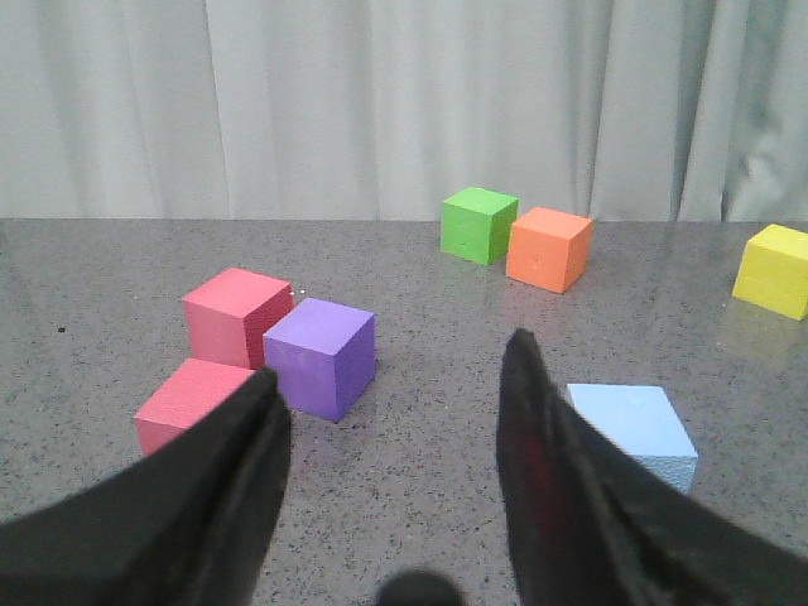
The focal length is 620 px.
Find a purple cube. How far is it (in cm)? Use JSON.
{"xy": [321, 347], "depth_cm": 43.1}
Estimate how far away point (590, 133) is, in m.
0.726
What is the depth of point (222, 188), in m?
0.765
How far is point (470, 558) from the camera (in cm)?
35.5
